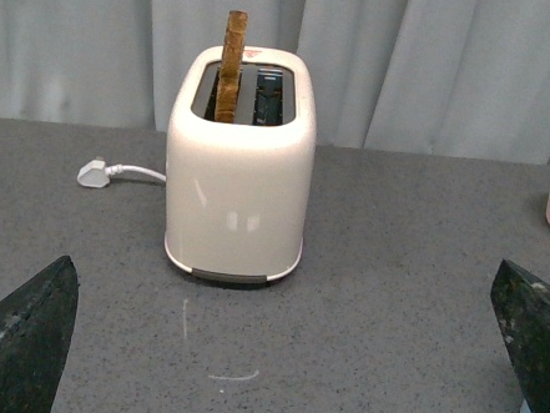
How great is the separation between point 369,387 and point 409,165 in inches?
14.80

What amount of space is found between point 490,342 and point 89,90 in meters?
0.593

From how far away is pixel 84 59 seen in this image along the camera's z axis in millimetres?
670

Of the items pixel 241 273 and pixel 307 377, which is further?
pixel 241 273

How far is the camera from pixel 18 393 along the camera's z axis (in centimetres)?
7.6

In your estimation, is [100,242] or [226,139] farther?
[100,242]

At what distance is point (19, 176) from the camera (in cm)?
59.7

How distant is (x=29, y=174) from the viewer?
0.604 m

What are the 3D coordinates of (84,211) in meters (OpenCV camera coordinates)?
(-0.218, 0.006, 0.553)

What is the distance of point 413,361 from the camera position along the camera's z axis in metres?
0.439

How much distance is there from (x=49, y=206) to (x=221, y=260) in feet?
0.773

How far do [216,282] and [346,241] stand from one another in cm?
15.7

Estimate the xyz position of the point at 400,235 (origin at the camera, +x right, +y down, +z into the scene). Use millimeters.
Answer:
(141, 32, 578)

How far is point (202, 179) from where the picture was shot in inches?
16.16

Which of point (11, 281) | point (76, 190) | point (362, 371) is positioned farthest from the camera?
point (76, 190)

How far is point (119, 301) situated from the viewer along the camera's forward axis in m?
0.452

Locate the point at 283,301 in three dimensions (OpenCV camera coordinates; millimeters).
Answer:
(8, 89, 477)

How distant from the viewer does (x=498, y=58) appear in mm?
655

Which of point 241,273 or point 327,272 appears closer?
point 241,273

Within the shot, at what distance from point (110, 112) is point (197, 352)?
436mm

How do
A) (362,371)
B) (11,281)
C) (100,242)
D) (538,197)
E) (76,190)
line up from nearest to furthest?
(362,371), (11,281), (100,242), (76,190), (538,197)

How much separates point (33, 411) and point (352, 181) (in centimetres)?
60.1

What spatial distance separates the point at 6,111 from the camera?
72.4 centimetres
